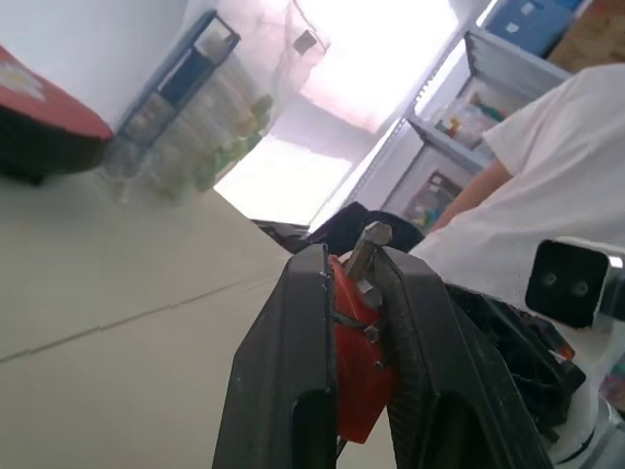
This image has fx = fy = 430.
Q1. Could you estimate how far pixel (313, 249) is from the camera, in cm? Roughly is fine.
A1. 9 centimetres from the camera.

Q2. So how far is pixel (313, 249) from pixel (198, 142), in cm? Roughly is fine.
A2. ~53 centimetres

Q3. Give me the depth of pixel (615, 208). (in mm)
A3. 730 millimetres.

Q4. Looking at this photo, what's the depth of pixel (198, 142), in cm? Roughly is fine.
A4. Approximately 59 centimetres.

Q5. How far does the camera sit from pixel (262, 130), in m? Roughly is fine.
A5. Around 0.65 metres.

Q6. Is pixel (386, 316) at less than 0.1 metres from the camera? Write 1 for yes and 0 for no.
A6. 1

